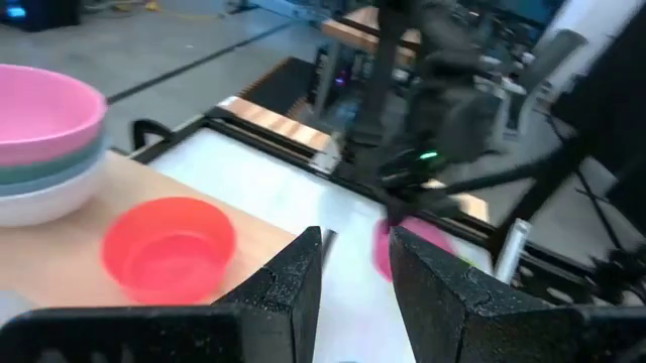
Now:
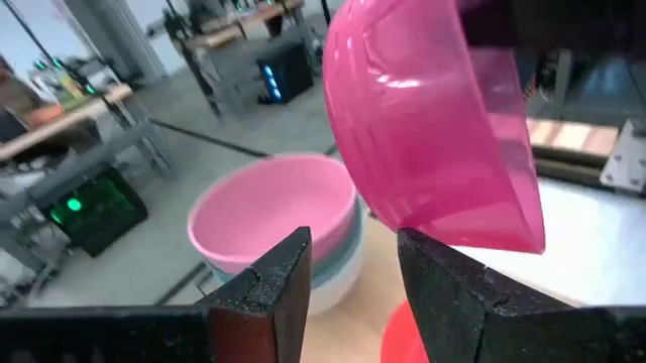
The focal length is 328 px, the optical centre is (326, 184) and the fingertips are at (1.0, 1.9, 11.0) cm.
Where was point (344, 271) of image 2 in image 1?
[70, 183]
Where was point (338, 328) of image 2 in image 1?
[62, 238]
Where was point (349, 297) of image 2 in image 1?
[78, 213]
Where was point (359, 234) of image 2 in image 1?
[97, 154]
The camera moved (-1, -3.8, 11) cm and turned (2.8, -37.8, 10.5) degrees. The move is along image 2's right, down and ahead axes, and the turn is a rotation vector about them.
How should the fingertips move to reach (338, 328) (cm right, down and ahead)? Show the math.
Match in image 1: (62, 238)
Lens distortion: small
Corrected for the turn = (62, 238) rotated by (-2.8, 37.8, -10.5) degrees = (330, 261)
Shift in y = 261 − 328 = -67 px
Pixels from centre = 261 − 184 = 77 px
Depth = (focal length × move down − pixels from centre × move ahead) ÷ shift = (328 × (-3.8) − 77 × 11) ÷ (-67) = (-1246.4 − 847) ÷ (-67) = -2093.4 ÷ (-67) = 31.2 cm
Right of the camera = (x − centre x) × depth ÷ focal length = (338 − 326) × 31.2 ÷ 328 = 1.1 cm
Down from the camera = (y − centre y) × depth ÷ focal length = (328 − 184) × 31.2 ÷ 328 = 13.7 cm
Offset = (right, down, depth) − fingertips = (1.1, 13.7, 31.2) − (1.0, 1.9, 11.0) = (0.1, 11.8, 20.2) cm
Between the fingers? no
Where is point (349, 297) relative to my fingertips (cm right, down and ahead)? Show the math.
Match in image 1: (78, 213)
Lens distortion: small
Corrected for the turn = (78, 213) rotated by (-2.8, 37.8, -10.5) degrees = (337, 241)
Shift in y = 241 − 297 = -56 px
Pixels from centre = 241 − 184 = 57 px
Depth = (focal length × move down − pixels from centre × move ahead) ÷ shift = (328 × (-3.8) − 57 × 11) ÷ (-56) = (-1246.4 − 627) ÷ (-56) = -1873.4 ÷ (-56) = 33.5 cm
Right of the camera = (x − centre x) × depth ÷ focal length = (349 − 326) × 33.5 ÷ 328 = 2.3 cm
Down from the camera = (y − centre y) × depth ÷ focal length = (297 − 184) × 33.5 ÷ 328 = 11.5 cm
Offset = (right, down, depth) − fingertips = (2.3, 11.5, 33.5) − (1.0, 1.9, 11.0) = (1.3, 9.6, 22.5) cm
Between the fingers? no
